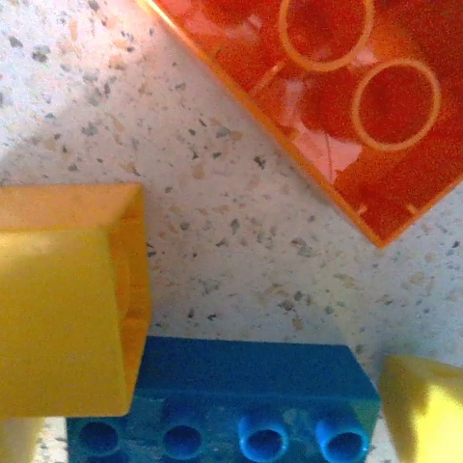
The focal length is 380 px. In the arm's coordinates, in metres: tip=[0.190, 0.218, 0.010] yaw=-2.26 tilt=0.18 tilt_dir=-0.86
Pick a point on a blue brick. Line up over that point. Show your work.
Blue brick: pixel (235, 386)
Where the gripper would land: (213, 375)
Gap right in the picture: about 0.004 m
Gap up in the picture: about 0.007 m (measured in the arm's xy plane; from this camera angle, the point appears below the landing spot)
Picture right, in the arm's axes = (cos(yaw), sin(yaw)) = (cos(-2.26), sin(-2.26)) = (-0.636, -0.772)
Picture up, in the arm's axes = (-sin(yaw), cos(yaw)) = (0.772, -0.636)
Move = gap right * picture right + gap up * picture up = 0.004 * (-0.636, -0.772) + 0.007 * (0.772, -0.636) = (0.003, -0.008) m
Target = tip + move = (0.190, 0.218) + (0.003, -0.008) = (0.193, 0.210) m
Length of the move = sqrt(0.003^2 + (-0.008)^2) = 0.009 m
Lined up before the move (within 0.02 m)? 0.009 < 0.02, so yes
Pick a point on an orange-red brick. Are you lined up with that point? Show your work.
Orange-red brick: pixel (332, 106)
Where the gripper would land: (213, 375)
Gap right in the picture: about 0.021 m
Gap up in the picture: about 0.063 m
Picture right, in the arm's axes = (cos(yaw), sin(yaw)) = (cos(-2.26), sin(-2.26)) = (-0.636, -0.772)
Picture up, in the arm's axes = (-sin(yaw), cos(yaw)) = (0.772, -0.636)
Move = gap right * picture right + gap up * picture up = 0.021 * (-0.636, -0.772) + 0.063 * (0.772, -0.636) = (0.035, -0.056) m
Target = tip + move = (0.190, 0.218) + (0.035, -0.056) = (0.225, 0.162) m
Length of the move = sqrt(0.035^2 + (-0.056)^2) = 0.066 m
Lined up (within 0.02 m)? 0.066 >= 0.02, so no
